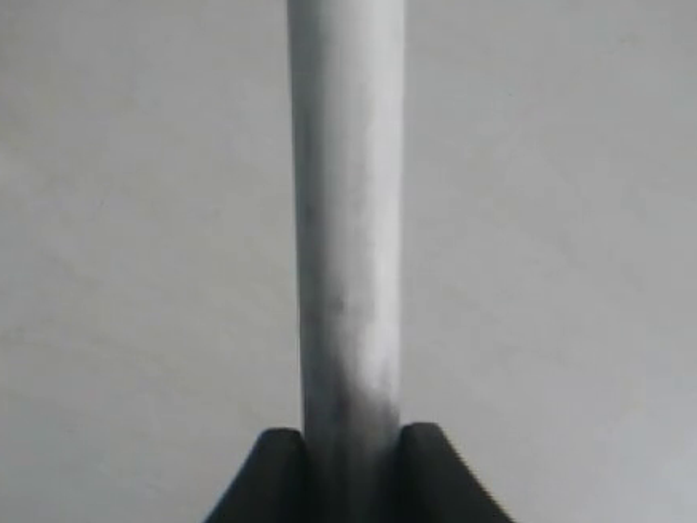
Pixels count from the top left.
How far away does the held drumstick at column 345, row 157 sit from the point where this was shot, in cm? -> It's 9cm away.
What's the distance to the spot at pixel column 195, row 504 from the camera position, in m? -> The depth is 0.28m.
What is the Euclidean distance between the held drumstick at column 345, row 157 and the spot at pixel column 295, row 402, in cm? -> Roughly 20cm in a straight line.
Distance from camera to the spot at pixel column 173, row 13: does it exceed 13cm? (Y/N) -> Y.
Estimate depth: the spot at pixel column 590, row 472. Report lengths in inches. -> Estimated at 12in.
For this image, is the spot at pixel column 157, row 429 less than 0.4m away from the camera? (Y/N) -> Y.
